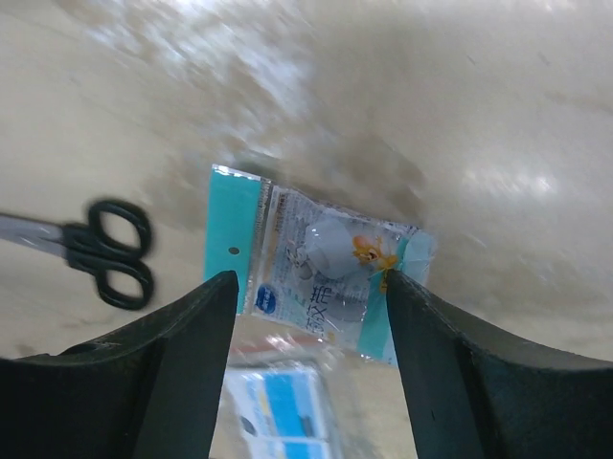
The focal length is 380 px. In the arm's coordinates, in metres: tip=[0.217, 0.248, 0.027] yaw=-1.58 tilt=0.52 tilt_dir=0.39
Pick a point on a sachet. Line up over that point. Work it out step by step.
Sachet: at (321, 277)
Where the gripper would land: (313, 274)
Gap right in the picture ≈ 0.003 m
Gap up in the picture ≈ -0.001 m
Picture right, in the arm's axes = (cos(yaw), sin(yaw)) = (cos(-1.58), sin(-1.58)) = (-0.009, -1.000)
Picture up, in the arm's axes = (-sin(yaw), cos(yaw)) = (1.000, -0.009)
Move = gap right × picture right + gap up × picture up = 0.003 × (-0.009, -1.000) + (-0.001) × (1.000, -0.009) = (-0.001, -0.003) m
Target = tip + move = (0.217, 0.248) + (-0.001, -0.003) = (0.216, 0.245) m
Length of the move = √((-0.001)² + (-0.003)²) = 0.003 m
Already lined up (within 0.02 m)? 0.003 < 0.02, so yes
